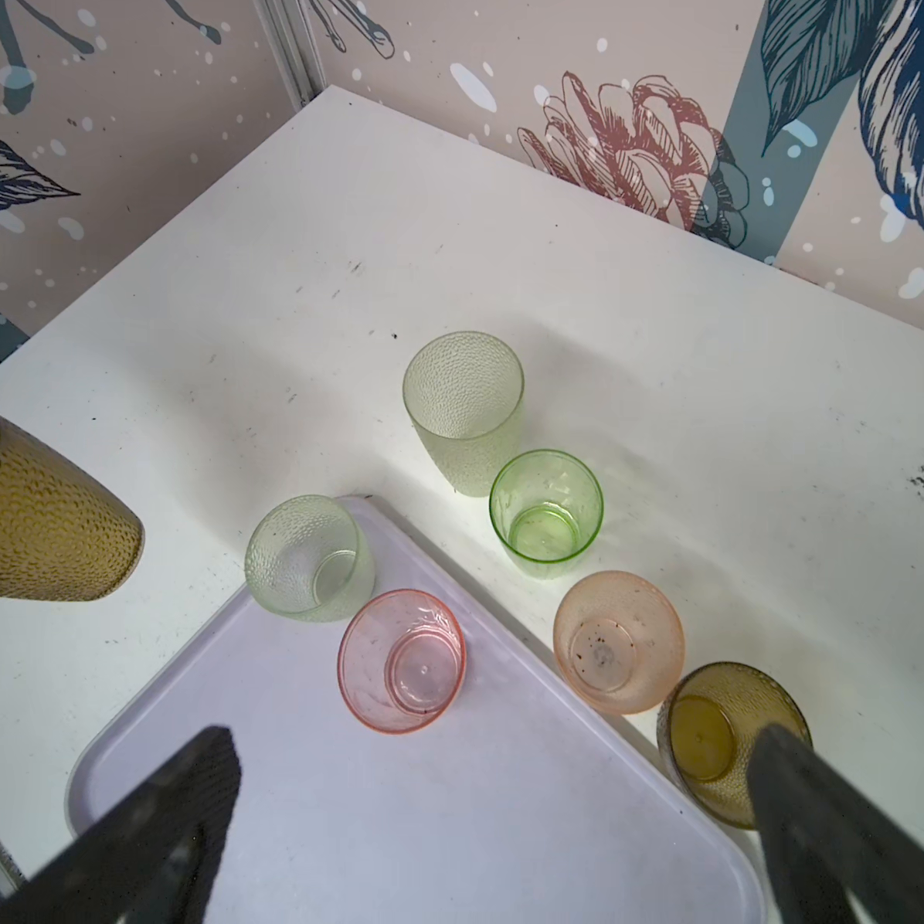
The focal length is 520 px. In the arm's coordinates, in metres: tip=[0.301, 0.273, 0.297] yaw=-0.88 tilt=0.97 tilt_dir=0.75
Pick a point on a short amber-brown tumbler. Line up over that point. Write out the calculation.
Short amber-brown tumbler: at (4, 523)
Where the gripper would land: (526, 754)
Offset right in the picture: about -0.229 m
Offset up in the picture: about 0.088 m
Picture right, in the arm's axes = (cos(yaw), sin(yaw)) = (cos(-0.88), sin(-0.88)) = (0.637, -0.771)
Picture up, in the arm's axes = (-sin(yaw), cos(yaw)) = (0.771, 0.637)
Move = offset right * picture right + offset up * picture up = -0.229 * (0.637, -0.771) + 0.088 * (0.771, 0.637) = (-0.078, 0.233) m
Target = tip + move = (0.301, 0.273) + (-0.078, 0.233) = (0.223, 0.506) m
Distance to move = sqrt((-0.078)^2 + 0.233^2) = 0.246 m
Lined up to begin with (within 0.02 m)? 0.246 >= 0.02, so no
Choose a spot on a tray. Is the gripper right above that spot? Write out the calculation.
Tray: at (504, 816)
Where the gripper would land: (526, 754)
Offset right in the picture: about -0.015 m
Offset up in the picture: about -0.031 m
Picture right, in the arm's axes = (cos(yaw), sin(yaw)) = (cos(-0.88), sin(-0.88)) = (0.637, -0.771)
Picture up, in the arm's axes = (-sin(yaw), cos(yaw)) = (0.771, 0.637)
Move = offset right * picture right + offset up * picture up = -0.015 * (0.637, -0.771) + (-0.031) * (0.771, 0.637) = (-0.033, -0.008) m
Target = tip + move = (0.301, 0.273) + (-0.033, -0.008) = (0.268, 0.265) m
Distance to move = sqrt((-0.033)^2 + (-0.008)^2) = 0.034 m
Lined up (within 0.02 m)? 0.034 >= 0.02, so no
